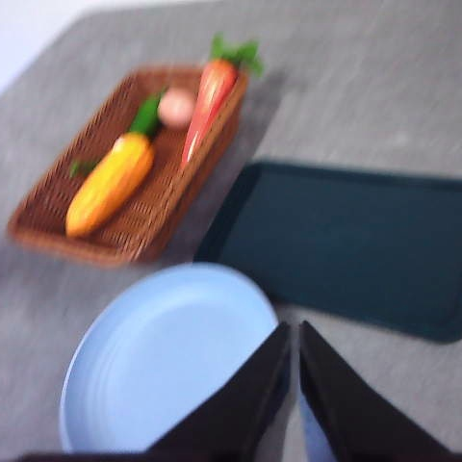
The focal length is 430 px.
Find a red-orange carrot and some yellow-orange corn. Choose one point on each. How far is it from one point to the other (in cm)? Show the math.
Red-orange carrot: pixel (203, 107), depth ≈ 49.9 cm
Yellow-orange corn: pixel (109, 183), depth ≈ 49.1 cm
Offset in the image plane ≈ 13.7 cm
Depth offset = 49.9 - 49.1 = 0.8 cm
Straight-line distance = √(offset in the image plane² + depth offset²) = √(13.7² + 0.8²) = 13.7 cm
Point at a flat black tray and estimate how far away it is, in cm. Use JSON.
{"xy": [351, 245], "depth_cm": 40.6}
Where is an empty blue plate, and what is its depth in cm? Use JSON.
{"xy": [170, 352], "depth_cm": 39.6}
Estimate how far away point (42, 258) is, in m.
0.52
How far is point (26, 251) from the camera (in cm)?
53.6
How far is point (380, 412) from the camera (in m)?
0.07
